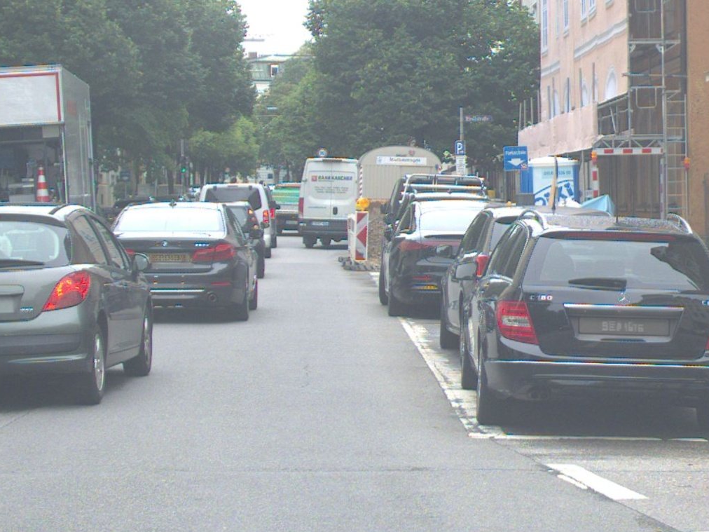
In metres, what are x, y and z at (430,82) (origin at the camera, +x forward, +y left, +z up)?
(75.12, -2.38, 5.71)

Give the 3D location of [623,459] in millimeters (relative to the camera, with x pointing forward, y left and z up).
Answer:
(14270, -1601, -1145)

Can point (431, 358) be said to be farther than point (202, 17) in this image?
No

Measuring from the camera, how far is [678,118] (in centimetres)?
5709

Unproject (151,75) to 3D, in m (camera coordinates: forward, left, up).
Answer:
(60.35, 5.07, 4.74)

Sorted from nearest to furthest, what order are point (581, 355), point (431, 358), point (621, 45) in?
point (581, 355), point (431, 358), point (621, 45)

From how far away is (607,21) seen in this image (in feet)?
189

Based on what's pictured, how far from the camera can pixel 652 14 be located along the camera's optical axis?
5040cm

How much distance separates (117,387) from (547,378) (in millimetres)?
3548

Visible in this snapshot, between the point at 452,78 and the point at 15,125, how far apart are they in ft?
104

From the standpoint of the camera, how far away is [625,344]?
15473 mm

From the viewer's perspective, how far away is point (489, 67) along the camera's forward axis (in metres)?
77.0

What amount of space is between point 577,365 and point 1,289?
425 cm

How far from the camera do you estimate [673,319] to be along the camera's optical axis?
1540 cm

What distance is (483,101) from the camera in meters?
76.6

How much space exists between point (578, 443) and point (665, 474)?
6.38 feet

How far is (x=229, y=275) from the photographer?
92.7 ft

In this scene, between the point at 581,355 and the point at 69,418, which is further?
the point at 69,418

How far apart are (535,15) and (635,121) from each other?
18211 millimetres

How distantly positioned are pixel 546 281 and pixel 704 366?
116cm

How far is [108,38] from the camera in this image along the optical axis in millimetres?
59020

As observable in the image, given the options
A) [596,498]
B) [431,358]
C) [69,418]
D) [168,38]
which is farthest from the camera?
[168,38]

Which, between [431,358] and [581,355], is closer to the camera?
[581,355]
